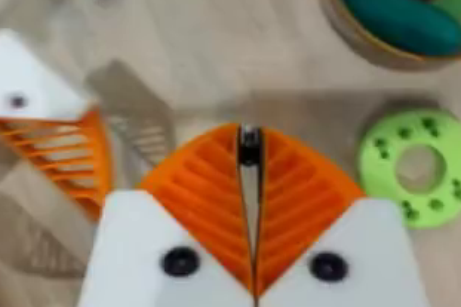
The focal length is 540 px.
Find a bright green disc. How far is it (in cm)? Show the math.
Position in the image: (415, 128)
Edge pixels: (419, 110), (419, 227)
Span in the image = 227 − 110 = 117 px
Real span ≈ 8.7 cm
Distance = focal length × real span / span in the image = 540 × 8.7 / 117 = 40.2 cm
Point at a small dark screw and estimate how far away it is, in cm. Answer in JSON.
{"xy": [181, 260], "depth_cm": 14.6}
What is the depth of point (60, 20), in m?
0.418
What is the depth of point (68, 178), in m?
0.261
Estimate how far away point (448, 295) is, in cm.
42.5
